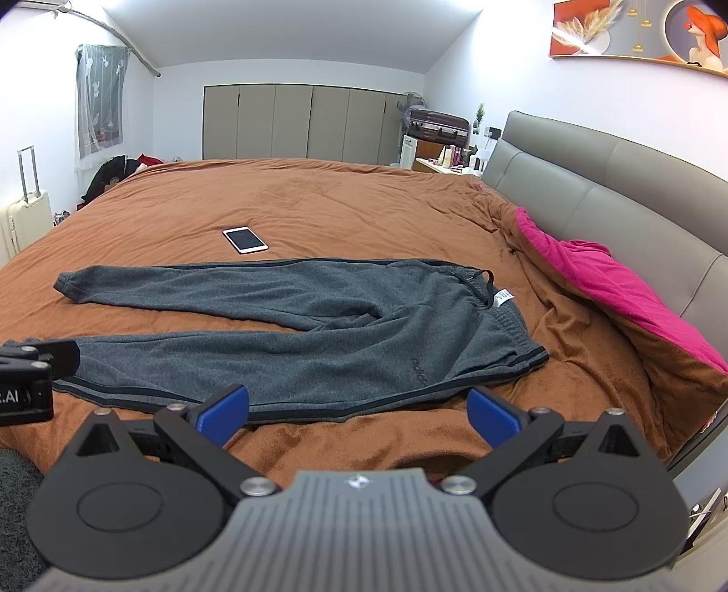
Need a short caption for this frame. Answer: A robot gripper faces a pair of dark grey pants laid out on a brown bedspread.
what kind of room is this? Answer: a bedroom
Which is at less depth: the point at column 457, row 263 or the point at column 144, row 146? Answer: the point at column 457, row 263
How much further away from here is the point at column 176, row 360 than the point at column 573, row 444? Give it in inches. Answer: approx. 12.8 inches
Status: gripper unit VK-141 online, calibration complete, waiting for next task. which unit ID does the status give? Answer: VK-141
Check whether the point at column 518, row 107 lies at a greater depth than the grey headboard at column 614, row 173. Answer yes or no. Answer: yes
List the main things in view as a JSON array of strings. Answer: ["bed", "pants", "phone", "headboard", "suitcase", "curtain", "wardrobe", "wall picture", "gripper"]
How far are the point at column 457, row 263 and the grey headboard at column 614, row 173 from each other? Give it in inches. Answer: approx. 31.5 inches
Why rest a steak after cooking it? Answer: Resting lets the juices settle back into the meat so fewer run out when you cut it.
